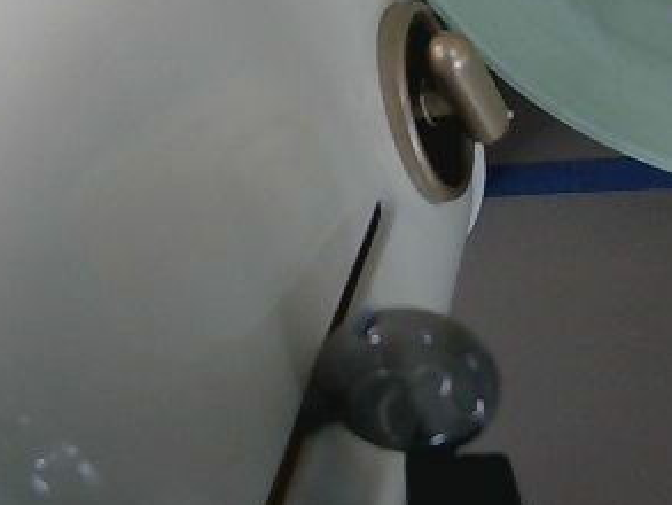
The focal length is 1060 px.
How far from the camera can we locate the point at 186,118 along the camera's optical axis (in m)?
0.148

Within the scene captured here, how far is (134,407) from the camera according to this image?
130 mm

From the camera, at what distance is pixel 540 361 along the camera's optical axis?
304 millimetres

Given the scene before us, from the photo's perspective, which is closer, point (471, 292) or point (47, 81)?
point (47, 81)

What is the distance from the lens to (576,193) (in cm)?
26.1

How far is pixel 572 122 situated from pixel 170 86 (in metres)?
0.096

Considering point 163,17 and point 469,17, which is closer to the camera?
point 163,17

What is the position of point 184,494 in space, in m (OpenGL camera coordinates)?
(-0.018, -0.029, -0.133)

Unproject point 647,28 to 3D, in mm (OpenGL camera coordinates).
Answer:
(65, 46, -214)

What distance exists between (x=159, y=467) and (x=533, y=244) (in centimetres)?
16.4

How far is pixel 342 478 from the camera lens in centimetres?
15.8

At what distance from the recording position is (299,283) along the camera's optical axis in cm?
15.6

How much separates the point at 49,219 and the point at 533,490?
24.8 cm

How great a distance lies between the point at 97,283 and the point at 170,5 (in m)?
0.047

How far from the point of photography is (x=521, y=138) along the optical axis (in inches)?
9.98

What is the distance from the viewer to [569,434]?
0.322 meters

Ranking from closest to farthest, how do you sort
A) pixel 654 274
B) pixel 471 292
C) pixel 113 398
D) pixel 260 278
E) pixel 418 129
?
pixel 113 398 < pixel 260 278 < pixel 418 129 < pixel 654 274 < pixel 471 292

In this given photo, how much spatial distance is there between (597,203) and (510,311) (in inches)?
1.81

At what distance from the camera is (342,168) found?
17.0 cm

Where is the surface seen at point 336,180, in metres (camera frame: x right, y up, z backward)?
(0.000, 0.011, -0.168)

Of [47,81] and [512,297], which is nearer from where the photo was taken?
[47,81]

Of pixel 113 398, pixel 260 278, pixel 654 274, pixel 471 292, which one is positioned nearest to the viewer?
pixel 113 398
